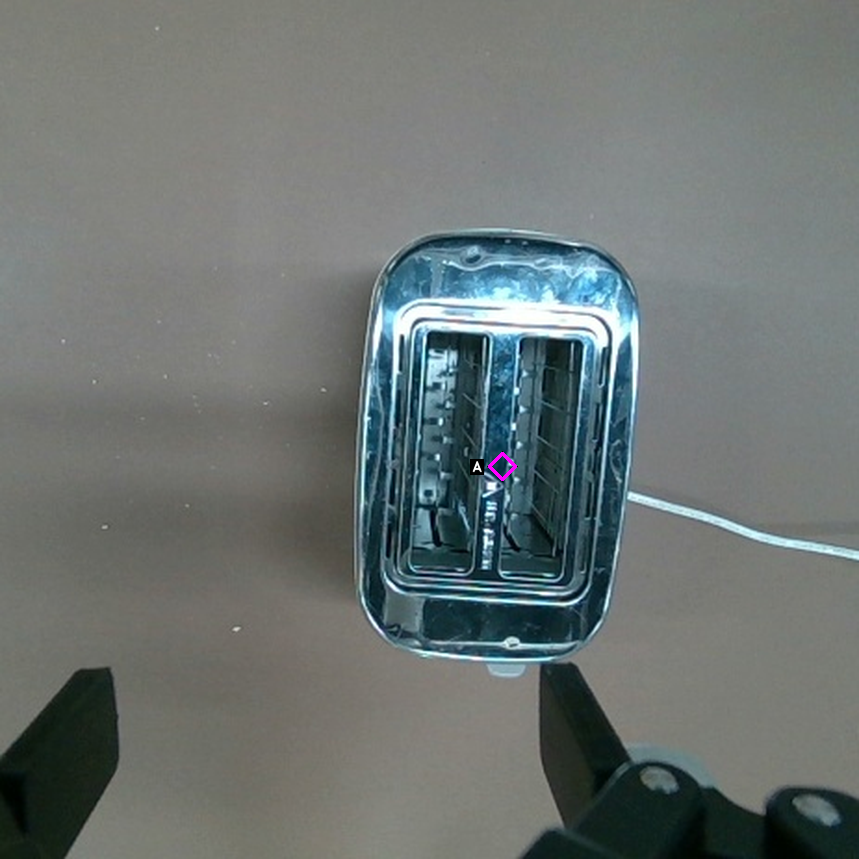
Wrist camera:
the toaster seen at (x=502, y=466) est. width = 0.155 m.
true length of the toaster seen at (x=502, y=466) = 0.248 m.
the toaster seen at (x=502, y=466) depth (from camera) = 0.410 m.
